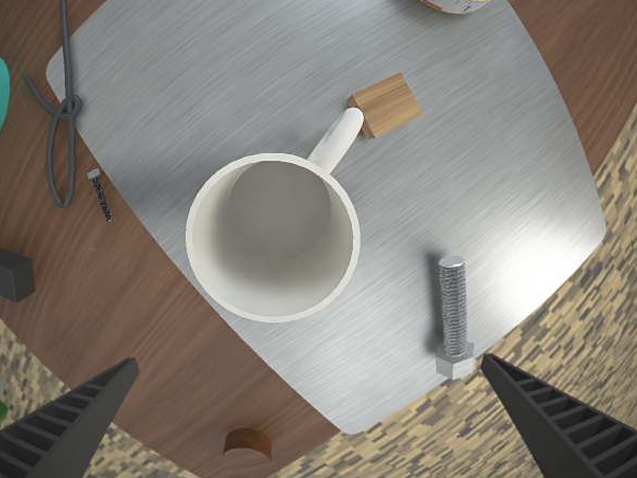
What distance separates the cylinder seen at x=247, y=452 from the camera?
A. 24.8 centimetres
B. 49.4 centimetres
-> A
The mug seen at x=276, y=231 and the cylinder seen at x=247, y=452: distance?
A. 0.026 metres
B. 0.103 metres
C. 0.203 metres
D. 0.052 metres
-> C
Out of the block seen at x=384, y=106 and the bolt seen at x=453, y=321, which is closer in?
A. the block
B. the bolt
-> A
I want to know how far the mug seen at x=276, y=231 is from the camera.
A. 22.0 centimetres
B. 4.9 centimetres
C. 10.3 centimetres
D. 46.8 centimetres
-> A
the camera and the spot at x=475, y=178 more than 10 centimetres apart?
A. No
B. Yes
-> B
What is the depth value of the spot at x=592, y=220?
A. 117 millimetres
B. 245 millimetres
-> B
